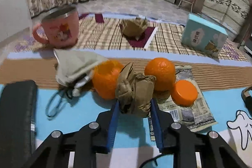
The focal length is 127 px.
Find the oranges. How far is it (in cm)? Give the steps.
Position in the image: (161, 74)
Edges: (160, 57), (160, 92)
Size in pixels = 92 − 57 = 35 px
Actual size ≈ 4.7 cm
Depth = focal length × actual size ÷ size in pixels = 127 × 4.7 ÷ 35 = 17.1 cm
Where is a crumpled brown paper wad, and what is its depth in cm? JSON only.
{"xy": [135, 90], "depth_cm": 11.6}
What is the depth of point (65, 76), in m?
0.15
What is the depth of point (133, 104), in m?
0.12
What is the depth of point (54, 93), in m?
0.16
